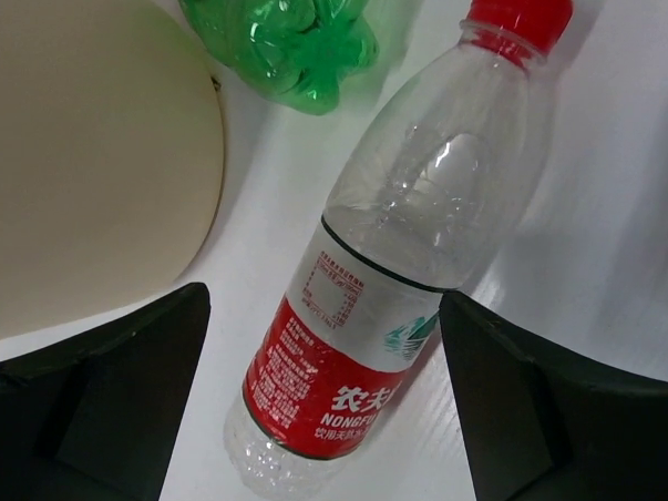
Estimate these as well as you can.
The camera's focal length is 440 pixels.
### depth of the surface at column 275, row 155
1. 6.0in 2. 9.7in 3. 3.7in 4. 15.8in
2

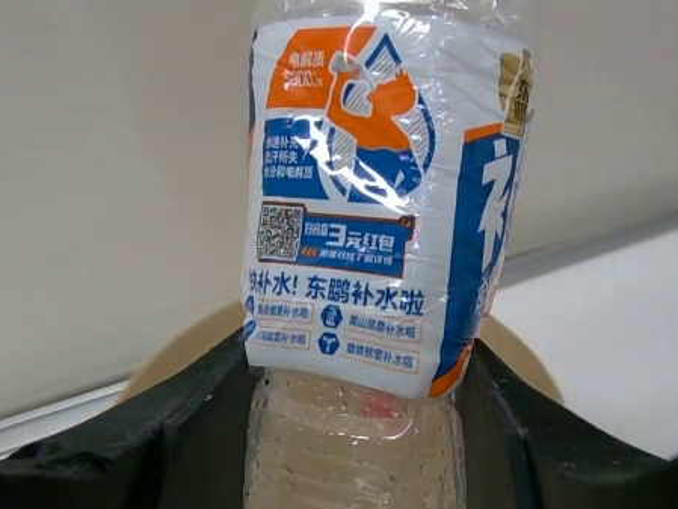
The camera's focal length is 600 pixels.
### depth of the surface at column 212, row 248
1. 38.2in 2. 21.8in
2

